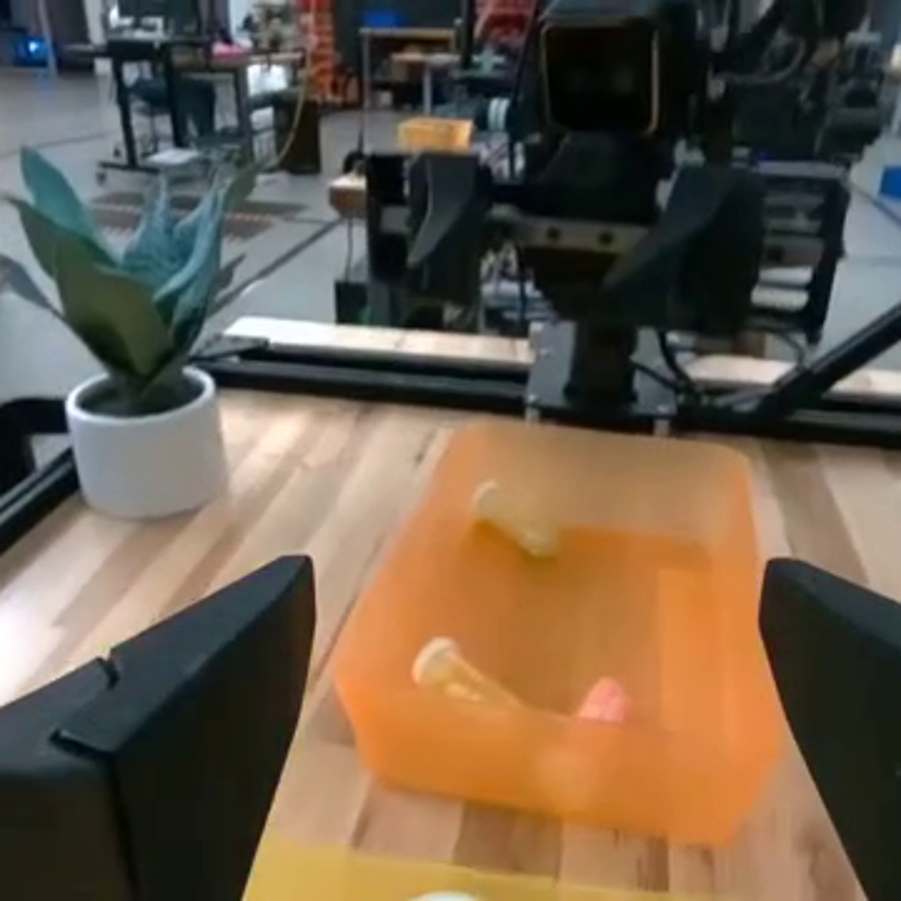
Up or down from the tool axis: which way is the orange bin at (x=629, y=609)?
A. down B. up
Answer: A
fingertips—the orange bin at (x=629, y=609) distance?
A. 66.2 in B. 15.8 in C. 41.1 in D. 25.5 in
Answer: B
